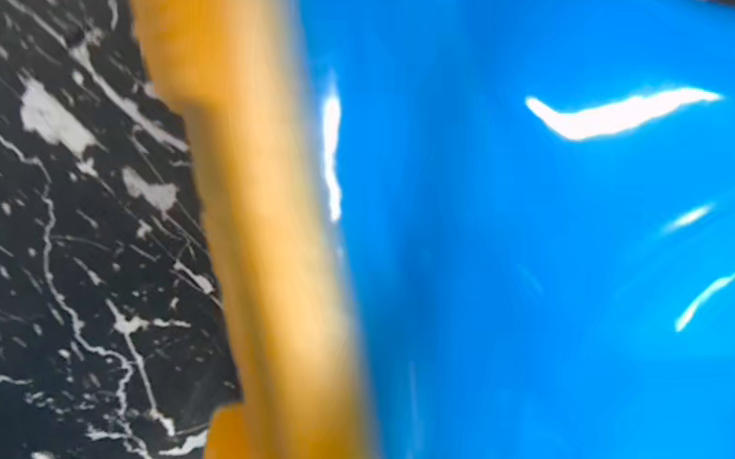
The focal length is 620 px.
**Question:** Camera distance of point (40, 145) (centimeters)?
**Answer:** Depth: 14.7cm.

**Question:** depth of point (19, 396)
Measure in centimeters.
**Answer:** I'd say 15.3cm.

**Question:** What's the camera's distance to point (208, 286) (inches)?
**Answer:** That's 5.9in.

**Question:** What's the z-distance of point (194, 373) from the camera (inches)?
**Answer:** 6.0in or so.

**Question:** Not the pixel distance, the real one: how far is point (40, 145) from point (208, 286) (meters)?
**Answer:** Around 0.052m.

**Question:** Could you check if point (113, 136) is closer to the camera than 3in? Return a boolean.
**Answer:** false

